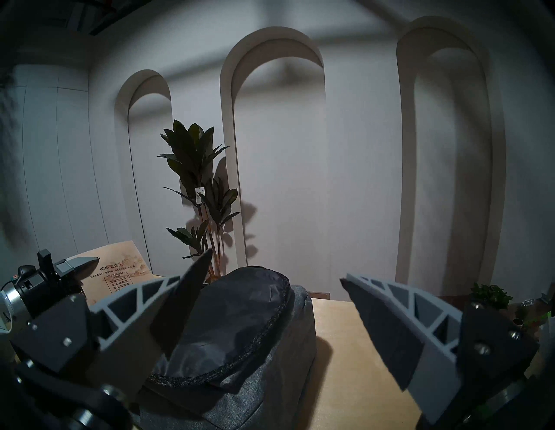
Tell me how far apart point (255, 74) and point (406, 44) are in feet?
3.96

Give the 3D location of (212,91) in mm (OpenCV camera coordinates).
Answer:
(-494, -974, 1580)

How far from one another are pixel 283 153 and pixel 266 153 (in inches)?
5.76

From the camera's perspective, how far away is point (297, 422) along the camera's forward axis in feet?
0.91

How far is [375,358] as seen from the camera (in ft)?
1.25

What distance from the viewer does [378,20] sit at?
1158 mm

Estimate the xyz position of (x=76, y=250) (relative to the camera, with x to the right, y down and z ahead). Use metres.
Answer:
(-2.124, 0.389, 1.927)

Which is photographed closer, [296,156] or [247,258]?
[296,156]

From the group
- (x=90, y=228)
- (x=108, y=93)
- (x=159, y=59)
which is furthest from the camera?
(x=90, y=228)

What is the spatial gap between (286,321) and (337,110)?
1444 mm

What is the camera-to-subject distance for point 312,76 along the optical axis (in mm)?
1540

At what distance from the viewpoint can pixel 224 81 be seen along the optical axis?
160.8cm

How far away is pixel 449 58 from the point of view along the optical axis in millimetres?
1218

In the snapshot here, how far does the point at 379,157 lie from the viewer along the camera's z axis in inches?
53.96

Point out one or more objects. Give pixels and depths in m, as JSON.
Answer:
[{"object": "bag", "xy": [234, 315], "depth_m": 0.282}, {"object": "book", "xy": [119, 269], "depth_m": 0.397}]

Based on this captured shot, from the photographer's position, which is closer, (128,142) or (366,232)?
(366,232)

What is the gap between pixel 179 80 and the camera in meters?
1.63

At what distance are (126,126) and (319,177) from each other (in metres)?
2.10
